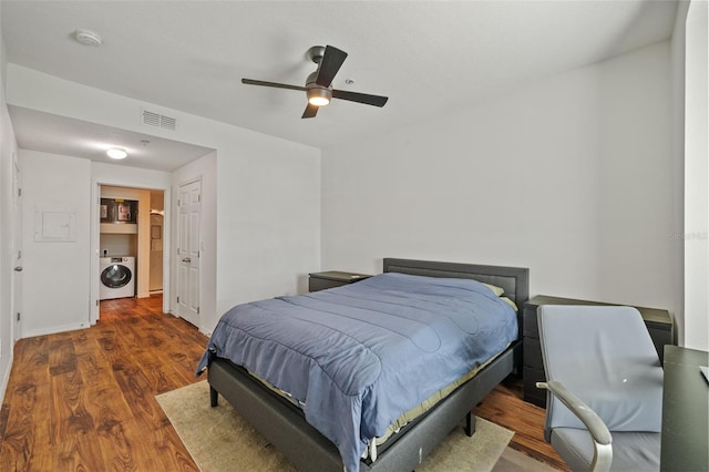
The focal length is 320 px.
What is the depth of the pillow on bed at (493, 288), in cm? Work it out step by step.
Edge pixels: (482, 282), (504, 291)
Real size ≈ 22.2 cm
Apparent size = sqrt((504 - 482)^2 + (291 - 282)^2) = 24 px
Depth = focal length * real size / apparent size = 320 * 22.2 / 24 = 296.0 cm
